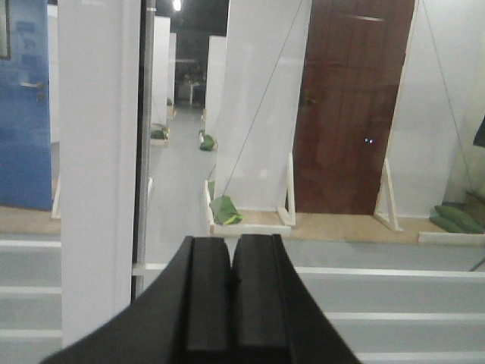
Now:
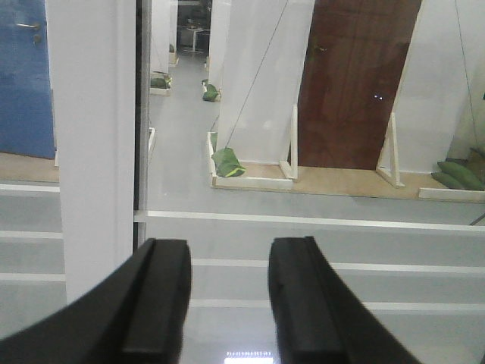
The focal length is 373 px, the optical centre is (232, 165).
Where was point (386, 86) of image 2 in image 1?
[378, 134]
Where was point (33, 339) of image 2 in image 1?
on the gripper
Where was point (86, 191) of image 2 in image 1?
[84, 244]
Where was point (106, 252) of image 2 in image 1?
[103, 306]
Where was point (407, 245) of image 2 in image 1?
[410, 292]
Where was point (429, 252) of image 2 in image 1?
[433, 298]
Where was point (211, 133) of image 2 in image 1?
[209, 182]
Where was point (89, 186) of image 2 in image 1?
[86, 239]
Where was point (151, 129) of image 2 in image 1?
[149, 179]
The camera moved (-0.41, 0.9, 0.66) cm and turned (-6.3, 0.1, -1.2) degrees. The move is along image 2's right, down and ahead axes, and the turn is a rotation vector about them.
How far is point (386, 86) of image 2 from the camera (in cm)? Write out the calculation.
In image 1: (378, 134)
Lens distortion: small
With the camera's turn undone = (378, 134) rotated by (6.3, -0.1, 1.2) degrees = (380, 95)
Disparity in y = 95 − 86 = 9 px, too small to triangulate
Depth ≈ 42.4 cm
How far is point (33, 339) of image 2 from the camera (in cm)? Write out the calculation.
In image 1: it moves with the camera, so can't triangulate
Depth ≈ 6.8 cm
